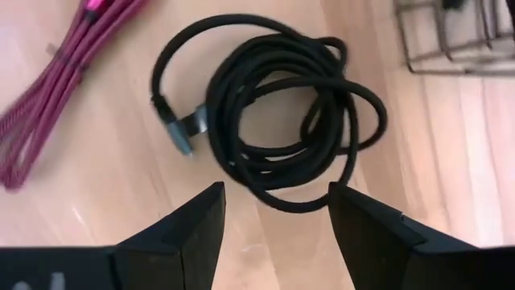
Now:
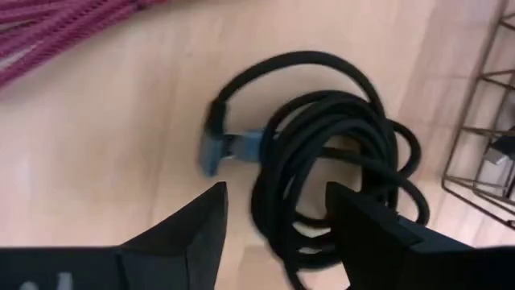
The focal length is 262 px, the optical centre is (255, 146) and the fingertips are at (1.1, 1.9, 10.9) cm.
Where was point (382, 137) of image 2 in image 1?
[307, 55]
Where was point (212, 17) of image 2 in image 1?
[135, 49]
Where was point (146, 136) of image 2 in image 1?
[137, 152]
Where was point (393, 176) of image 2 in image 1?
[334, 84]
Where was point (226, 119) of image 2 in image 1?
[171, 107]
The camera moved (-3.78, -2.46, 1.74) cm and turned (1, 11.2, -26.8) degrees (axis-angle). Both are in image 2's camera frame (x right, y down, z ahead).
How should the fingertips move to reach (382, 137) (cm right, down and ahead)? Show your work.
Same point in image 1: (307, 55)
Lens distortion: small
Corrected for the turn = (307, 55) rotated by (-1, -11.2, 26.8) degrees = (290, 83)
Disparity in x = 290 - 382 = -92 px
Pixels from centre = 290 - 255 = 35 px
Depth = (focal length × move right - pixels from centre × move ahead) / disparity = (262 × (-3.78) - 35 × 1.74) / (-92) = (-990.36 - 60.9) / (-92) = -1051.26 / (-92) = 11.4 cm
Right of the camera = (x - centre x) × depth / focal length = (382 - 255) × 11.4 / 262 = 5.5 cm
Down from the camera = (y - centre y) × depth / focal length = (137 - 146) × 11.4 / 262 = -0.4 cm
From the fingertips = (right, down, depth) - fingertips = (5.5, -0.4, 11.4) - (1.1, 1.9, 10.9) = (4.4, -2.3, 0.5) cm
Between the fingers? no
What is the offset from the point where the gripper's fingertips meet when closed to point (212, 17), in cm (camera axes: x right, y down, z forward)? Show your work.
Same point in image 1: (135, 49)
Lens distortion: small
Corrected for the turn = (135, 49) rotated by (-1, -11.2, 26.8) degrees = (134, -15)
Disparity in x = 134 - 212 = -78 px
Pixels from centre = 134 - 255 = -121 px
Depth = (focal length × move right - pixels from centre × move ahead) / disparity = (262 × (-3.78) - (-121) × 1.74) / (-78) = (-990.36 - (-210.54)) / (-78) = -779.82 / (-78) = 10.0 cm
Right of the camera = (x - centre x) × depth / focal length = (212 - 255) × 10.0 / 262 = -1.6 cm
Down from the camera = (y - centre y) × depth / focal length = (17 - 146) × 10.0 / 262 = -4.9 cm
From the fingertips = (right, down, depth) - fingertips = (-1.6, -4.9, 10.0) - (1.1, 1.9, 10.9) = (-2.7, -6.8, -0.9) cm
Between the fingers? no
